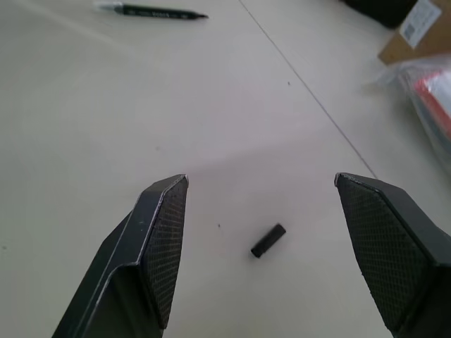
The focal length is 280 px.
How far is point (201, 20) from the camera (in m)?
0.335
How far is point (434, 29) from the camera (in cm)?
29.9
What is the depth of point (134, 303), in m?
0.060
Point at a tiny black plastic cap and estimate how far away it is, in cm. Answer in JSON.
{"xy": [268, 239], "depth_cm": 19.1}
